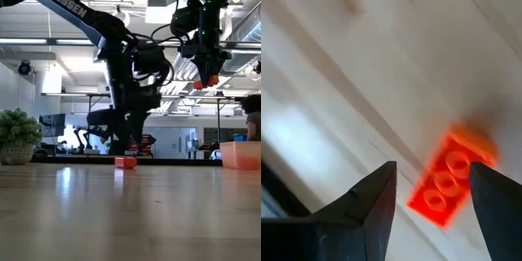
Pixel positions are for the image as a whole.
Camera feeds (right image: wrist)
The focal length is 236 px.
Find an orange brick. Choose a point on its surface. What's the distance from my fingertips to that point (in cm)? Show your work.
Where the fingertips would meet: at (437, 173), depth ≈ 11.0 cm
Orange brick: at (452, 176), depth ≈ 13.5 cm
Ahead = object depth - fingertip depth = 13.5 - 11.0 = 2.5 cm
Right of the fingertips ≈ 1.1 cm
Down from the fingertips ≈ 0.6 cm
Distance = √(ahead² + right² + down²) = √(2.5² + 1.1² + 0.6²) = 2.8 cm
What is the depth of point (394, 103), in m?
0.156
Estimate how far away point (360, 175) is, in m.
0.192
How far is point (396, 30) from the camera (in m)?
0.137
